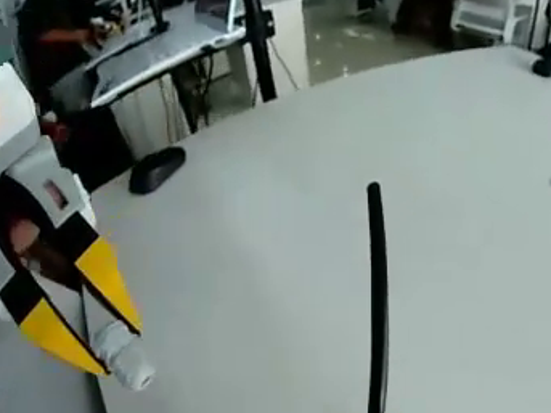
- Less than 0.7 metres between the lens and the surface at (216, 5)? Return a boolean.
= true
- the depth at the surface at (341, 220)? Measure in metres.
= 0.36
- Looking at this photo, is the surface at (518, 137) farther from the camera than the surface at (185, 45)? Return a boolean.
= false
- Say the depth of the surface at (304, 63). Measure in metres.
= 2.00
- I want to know how far the surface at (315, 45) is from the camera. Measure in metres.
= 3.20
